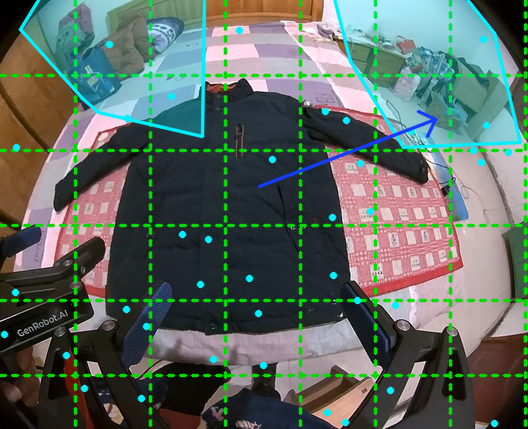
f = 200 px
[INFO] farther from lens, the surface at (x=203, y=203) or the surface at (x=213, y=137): The surface at (x=213, y=137)
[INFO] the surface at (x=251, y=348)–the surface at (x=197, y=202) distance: 35.9 centimetres
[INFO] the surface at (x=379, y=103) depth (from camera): 79.1 centimetres
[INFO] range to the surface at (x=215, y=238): 40.7 centimetres
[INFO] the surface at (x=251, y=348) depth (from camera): 39.1 centimetres
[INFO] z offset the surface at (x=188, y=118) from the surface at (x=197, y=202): 14.1 centimetres
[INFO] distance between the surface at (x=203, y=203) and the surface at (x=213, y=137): 21.8 centimetres
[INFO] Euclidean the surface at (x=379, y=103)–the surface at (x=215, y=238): 103.7 centimetres
